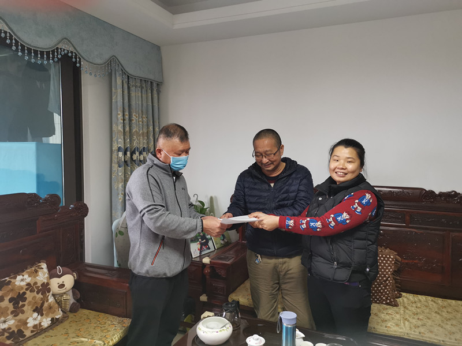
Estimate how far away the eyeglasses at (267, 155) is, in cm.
202.0
